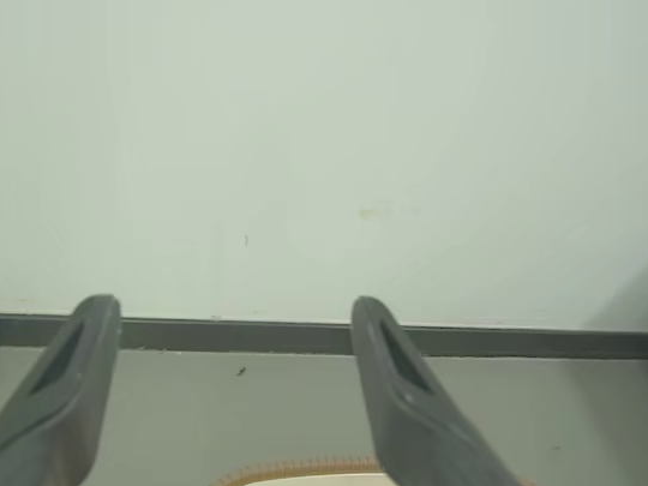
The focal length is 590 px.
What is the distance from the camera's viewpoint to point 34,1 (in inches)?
16.61

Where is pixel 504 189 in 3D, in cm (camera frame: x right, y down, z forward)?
(17.3, -5.0, 60.4)

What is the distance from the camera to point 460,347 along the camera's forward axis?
0.734 meters

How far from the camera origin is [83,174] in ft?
1.683

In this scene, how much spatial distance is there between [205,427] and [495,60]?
442mm

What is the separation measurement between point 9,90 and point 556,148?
492mm

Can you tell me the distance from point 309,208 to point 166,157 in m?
0.148

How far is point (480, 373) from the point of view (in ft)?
2.402

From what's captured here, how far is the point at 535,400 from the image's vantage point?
716 millimetres

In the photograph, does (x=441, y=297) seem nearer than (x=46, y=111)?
No

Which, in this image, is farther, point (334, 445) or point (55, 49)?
point (334, 445)

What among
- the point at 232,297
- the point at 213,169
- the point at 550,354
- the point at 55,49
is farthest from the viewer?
the point at 550,354

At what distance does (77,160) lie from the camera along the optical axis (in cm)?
50.3

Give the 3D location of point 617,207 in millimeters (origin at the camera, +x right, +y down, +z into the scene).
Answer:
(294, -34, 641)

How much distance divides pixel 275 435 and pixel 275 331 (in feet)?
0.404

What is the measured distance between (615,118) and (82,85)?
47.3 centimetres

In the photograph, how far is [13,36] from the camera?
43.2 cm

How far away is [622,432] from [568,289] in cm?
17.7

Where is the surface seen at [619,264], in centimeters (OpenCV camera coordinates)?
(32.4, 2.7, 69.4)

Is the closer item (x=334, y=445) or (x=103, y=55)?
(x=103, y=55)

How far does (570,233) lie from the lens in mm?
656

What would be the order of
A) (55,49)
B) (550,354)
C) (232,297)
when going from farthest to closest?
(550,354)
(232,297)
(55,49)

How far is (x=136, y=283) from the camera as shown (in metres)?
0.600
